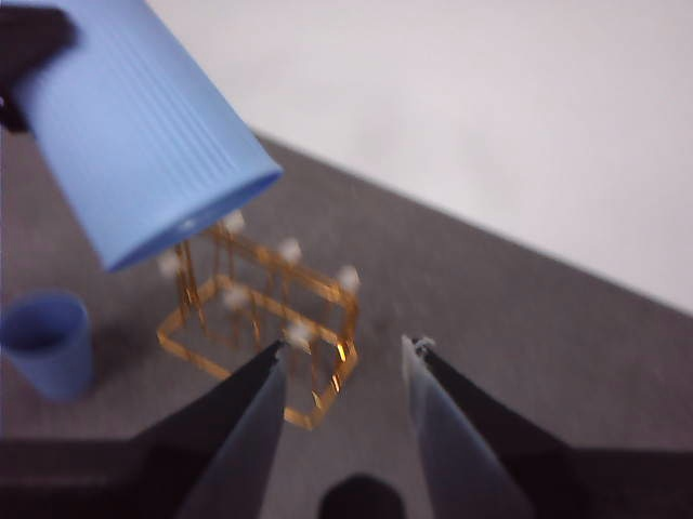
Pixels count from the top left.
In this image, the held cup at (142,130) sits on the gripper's left.
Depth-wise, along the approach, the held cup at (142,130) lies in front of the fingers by 102 millimeters.
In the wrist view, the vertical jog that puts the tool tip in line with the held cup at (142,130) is 47 millimeters up.
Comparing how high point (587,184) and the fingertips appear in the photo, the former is higher.
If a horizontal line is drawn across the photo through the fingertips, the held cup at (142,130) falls above it.
